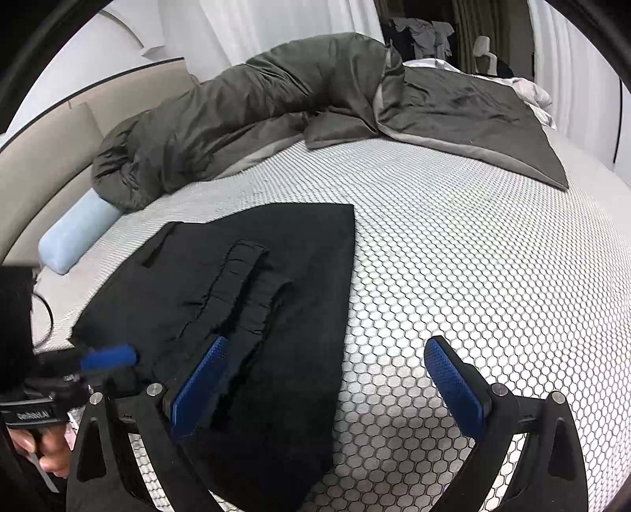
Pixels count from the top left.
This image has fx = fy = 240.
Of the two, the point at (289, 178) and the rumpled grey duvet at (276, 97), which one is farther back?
the rumpled grey duvet at (276, 97)
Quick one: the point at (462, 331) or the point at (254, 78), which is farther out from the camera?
the point at (254, 78)
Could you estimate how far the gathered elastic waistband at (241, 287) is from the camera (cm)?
20.7 centimeters
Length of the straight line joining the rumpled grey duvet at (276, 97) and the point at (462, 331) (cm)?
70.6 centimeters
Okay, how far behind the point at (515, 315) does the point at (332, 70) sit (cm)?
32.4 centimeters
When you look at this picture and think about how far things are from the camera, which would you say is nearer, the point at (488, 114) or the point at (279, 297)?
the point at (279, 297)
